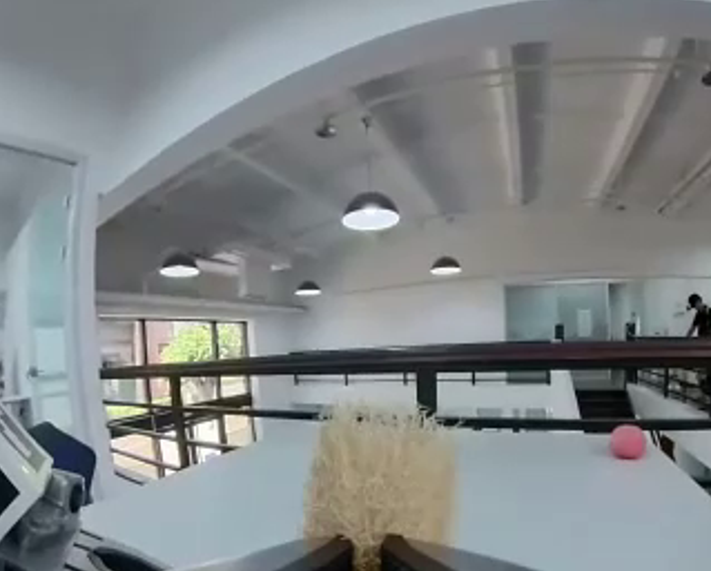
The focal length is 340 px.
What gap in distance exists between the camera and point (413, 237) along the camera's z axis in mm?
7069

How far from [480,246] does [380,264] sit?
6.836 ft

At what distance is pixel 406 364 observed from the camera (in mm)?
1050

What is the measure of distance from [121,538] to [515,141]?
17.317 feet

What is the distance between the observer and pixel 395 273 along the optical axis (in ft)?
23.342

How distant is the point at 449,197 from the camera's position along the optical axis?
6126mm

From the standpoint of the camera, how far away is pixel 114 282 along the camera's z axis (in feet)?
16.190

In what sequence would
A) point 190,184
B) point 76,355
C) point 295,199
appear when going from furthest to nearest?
point 295,199
point 190,184
point 76,355

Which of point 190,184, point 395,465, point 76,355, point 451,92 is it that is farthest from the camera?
point 190,184

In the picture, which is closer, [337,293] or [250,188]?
[250,188]

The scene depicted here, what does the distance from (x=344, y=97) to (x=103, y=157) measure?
241.2 cm

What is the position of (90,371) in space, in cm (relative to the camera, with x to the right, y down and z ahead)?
(-171.5, 45.3, 182.8)

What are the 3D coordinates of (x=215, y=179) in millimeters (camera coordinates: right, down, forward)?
(-2030, -1603, 4897)

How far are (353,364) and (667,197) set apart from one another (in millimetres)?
7017

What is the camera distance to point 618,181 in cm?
487.6

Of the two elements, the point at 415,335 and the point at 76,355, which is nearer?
the point at 76,355

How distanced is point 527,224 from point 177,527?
23.495 ft

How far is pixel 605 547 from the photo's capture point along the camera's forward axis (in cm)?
26.3

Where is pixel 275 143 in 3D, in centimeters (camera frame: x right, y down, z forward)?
(-101.3, -182.8, 433.4)

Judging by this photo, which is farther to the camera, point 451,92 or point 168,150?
point 451,92

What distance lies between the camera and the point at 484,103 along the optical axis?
3.802 m

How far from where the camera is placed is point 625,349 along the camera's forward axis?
75.9cm

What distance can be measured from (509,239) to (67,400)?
696.3 cm
